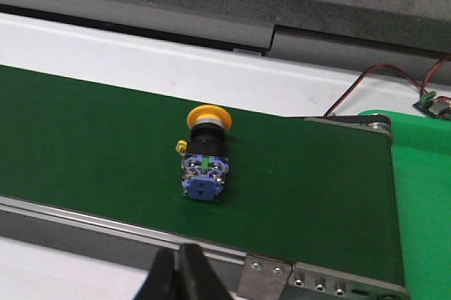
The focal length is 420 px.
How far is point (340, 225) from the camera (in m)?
0.321
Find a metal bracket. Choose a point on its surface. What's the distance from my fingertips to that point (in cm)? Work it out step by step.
Where the fingertips would meet: pixel (185, 279), depth ≈ 11.7 cm
Metal bracket: pixel (264, 277), depth ≈ 32.0 cm
Forward = object depth - fingertip depth = 32.0 - 11.7 = 20.3 cm
Right of the fingertips ≈ 6.5 cm
Down from the fingertips ≈ 5.4 cm
Distance = √(forward² + right² + down²) = √(20.3² + 6.5² + 5.4²) = 22.0 cm
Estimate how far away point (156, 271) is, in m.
0.096
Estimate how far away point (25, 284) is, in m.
0.358
